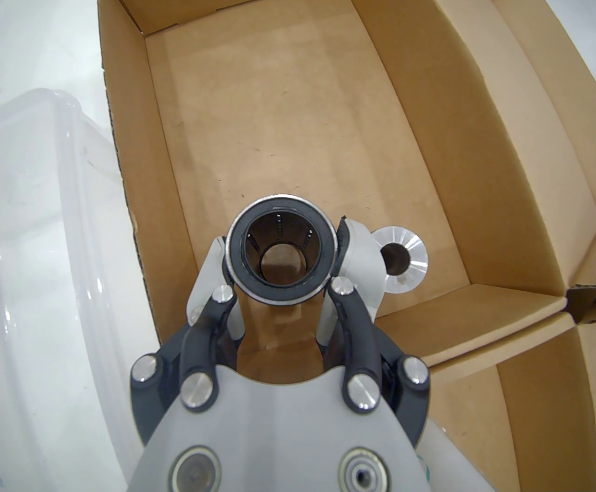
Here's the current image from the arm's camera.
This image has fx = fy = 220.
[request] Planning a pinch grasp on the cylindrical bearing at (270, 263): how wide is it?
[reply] The physical width of the cylindrical bearing at (270, 263) comes out to 2in.
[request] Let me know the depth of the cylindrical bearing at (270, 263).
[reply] Measured from the camera, the cylindrical bearing at (270, 263) is 7in away.
